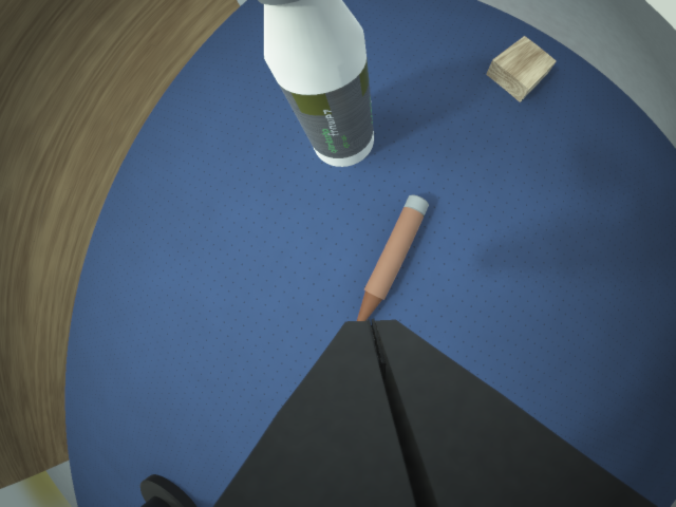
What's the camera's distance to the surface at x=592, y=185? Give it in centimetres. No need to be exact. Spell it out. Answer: sixteen centimetres
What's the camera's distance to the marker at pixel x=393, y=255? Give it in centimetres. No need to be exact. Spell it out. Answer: seventeen centimetres
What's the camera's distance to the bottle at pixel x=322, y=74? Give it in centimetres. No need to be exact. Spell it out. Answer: ten centimetres
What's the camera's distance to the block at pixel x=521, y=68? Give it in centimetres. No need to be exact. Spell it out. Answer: sixteen centimetres
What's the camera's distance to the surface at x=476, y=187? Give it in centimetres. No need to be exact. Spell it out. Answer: eighteen centimetres
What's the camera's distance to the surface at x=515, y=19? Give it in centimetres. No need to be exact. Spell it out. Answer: nineteen centimetres
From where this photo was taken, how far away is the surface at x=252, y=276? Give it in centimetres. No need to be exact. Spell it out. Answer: twenty centimetres
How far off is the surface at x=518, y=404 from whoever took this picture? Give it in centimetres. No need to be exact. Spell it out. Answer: sixteen centimetres
